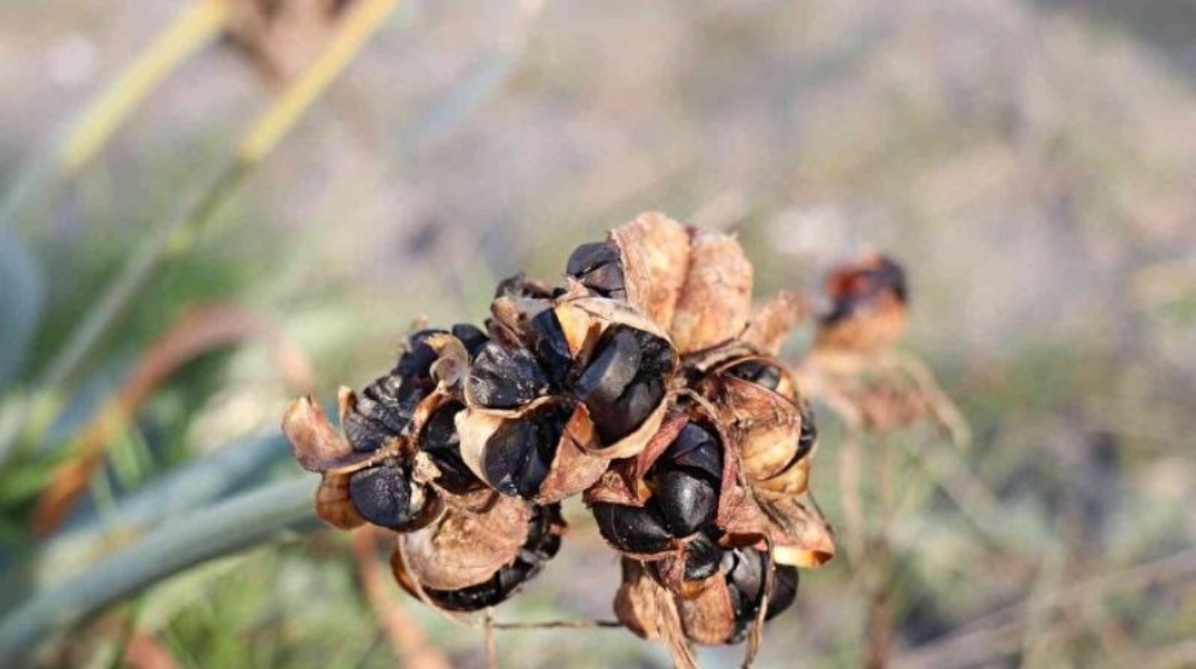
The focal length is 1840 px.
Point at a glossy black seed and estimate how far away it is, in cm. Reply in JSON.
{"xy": [447, 450], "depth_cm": 27.1}
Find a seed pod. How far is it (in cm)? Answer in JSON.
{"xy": [477, 552], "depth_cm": 27.9}
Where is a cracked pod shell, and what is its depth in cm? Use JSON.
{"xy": [641, 493], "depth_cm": 26.8}
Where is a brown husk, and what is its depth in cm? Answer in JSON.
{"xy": [467, 541], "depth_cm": 27.9}
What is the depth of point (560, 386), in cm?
26.6
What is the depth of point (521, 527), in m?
0.278
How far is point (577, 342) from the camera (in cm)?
26.4
